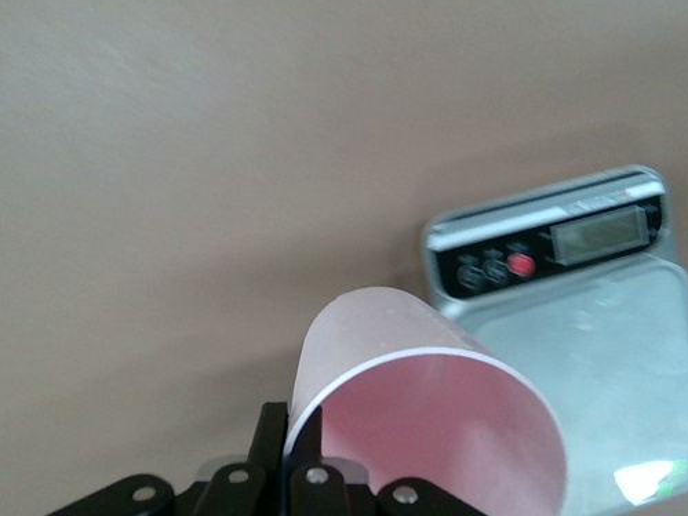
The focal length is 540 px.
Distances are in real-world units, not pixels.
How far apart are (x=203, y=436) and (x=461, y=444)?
17.7 centimetres

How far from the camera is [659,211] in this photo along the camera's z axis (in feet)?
1.002

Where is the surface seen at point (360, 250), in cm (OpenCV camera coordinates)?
(0.9, -0.5, 30.7)

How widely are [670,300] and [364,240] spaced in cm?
17.3

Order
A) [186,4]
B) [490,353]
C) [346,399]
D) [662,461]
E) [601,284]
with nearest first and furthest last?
[490,353] < [346,399] < [186,4] < [601,284] < [662,461]

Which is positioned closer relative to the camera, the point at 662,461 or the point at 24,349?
the point at 24,349

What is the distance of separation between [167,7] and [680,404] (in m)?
0.359

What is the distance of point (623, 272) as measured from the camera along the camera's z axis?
0.977ft

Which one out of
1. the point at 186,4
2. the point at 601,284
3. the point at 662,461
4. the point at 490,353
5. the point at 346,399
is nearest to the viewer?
the point at 490,353

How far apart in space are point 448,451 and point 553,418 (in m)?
0.055

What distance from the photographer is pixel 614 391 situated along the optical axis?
1.017 ft

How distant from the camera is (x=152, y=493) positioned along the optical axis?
0.110 meters

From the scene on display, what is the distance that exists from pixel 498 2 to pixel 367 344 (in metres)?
0.233

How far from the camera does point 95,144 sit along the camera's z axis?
10.66 inches

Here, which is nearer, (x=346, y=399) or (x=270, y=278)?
(x=346, y=399)

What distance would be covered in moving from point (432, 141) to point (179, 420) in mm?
215

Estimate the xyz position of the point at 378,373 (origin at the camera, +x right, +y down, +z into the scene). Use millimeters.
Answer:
(14, 47, 221)

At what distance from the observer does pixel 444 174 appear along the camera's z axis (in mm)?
306

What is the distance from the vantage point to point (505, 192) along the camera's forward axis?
0.315 metres

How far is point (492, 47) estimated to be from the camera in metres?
0.297

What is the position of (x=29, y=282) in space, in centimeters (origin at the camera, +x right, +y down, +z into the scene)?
(-16.8, 1.3, 27.9)

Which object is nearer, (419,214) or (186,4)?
(186,4)

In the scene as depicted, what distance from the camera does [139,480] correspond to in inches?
4.46
